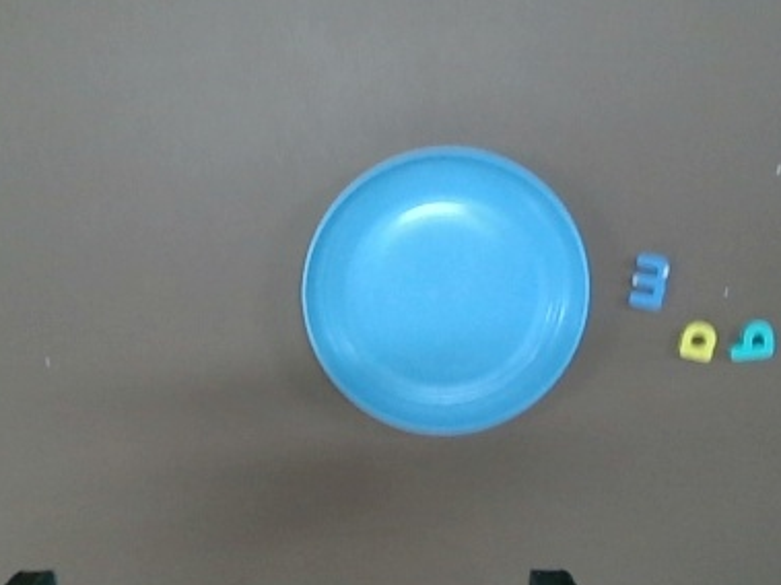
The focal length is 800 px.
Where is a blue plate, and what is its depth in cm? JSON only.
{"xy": [448, 293], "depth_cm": 56.6}
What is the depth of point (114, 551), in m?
0.60
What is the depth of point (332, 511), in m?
0.59
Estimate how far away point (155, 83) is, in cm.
55.7
